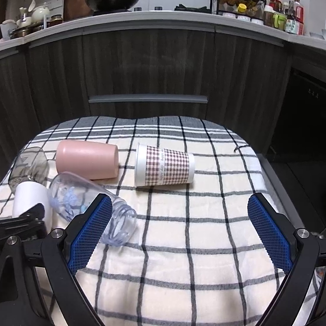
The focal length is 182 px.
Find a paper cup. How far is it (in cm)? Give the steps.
Pixel: (165, 165)
Edges: (134, 166), (194, 166)
Size in pixels = 194 - 134 = 60 px
Real size ≈ 9.5 cm
Depth = focal length · real size / size in pixels = 182 · 9.5 / 60 = 28.8 cm
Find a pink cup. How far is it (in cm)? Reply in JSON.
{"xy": [89, 159], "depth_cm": 27.4}
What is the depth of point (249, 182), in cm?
32.5
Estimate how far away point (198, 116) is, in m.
0.904
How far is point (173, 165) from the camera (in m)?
0.282
